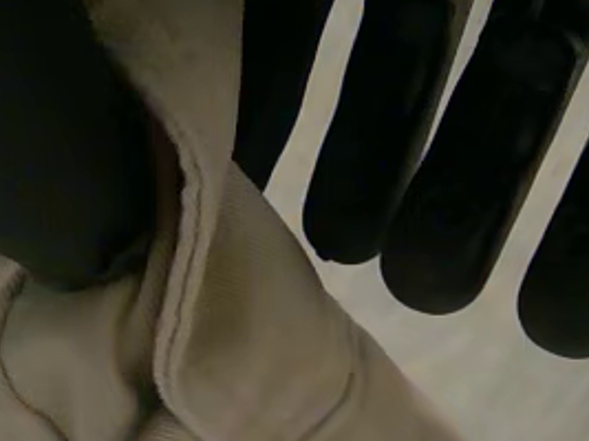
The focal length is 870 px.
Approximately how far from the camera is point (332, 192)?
0.474ft

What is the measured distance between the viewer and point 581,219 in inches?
4.78

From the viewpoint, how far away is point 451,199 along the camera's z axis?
129mm

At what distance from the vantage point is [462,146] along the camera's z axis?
0.425 feet

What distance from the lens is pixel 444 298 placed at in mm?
133

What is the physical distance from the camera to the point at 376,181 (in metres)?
0.142

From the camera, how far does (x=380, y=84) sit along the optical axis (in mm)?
140

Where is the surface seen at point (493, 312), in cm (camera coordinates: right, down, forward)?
(14.3, 6.6, 62.3)

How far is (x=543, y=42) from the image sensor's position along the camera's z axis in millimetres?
128

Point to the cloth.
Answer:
(248, 406)
